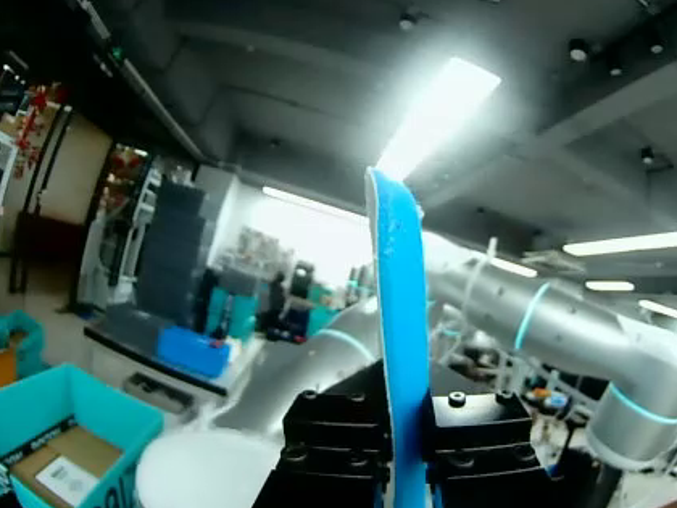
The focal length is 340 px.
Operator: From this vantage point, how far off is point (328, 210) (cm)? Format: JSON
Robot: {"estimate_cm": 518.0}
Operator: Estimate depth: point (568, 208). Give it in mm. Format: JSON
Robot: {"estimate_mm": 3487}
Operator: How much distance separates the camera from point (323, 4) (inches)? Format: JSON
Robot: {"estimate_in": 82.7}
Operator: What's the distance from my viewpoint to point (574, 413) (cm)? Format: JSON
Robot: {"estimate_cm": 164.4}
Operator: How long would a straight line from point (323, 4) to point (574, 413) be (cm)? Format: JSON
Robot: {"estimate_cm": 343.9}
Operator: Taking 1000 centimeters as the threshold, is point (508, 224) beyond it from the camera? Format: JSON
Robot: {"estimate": false}
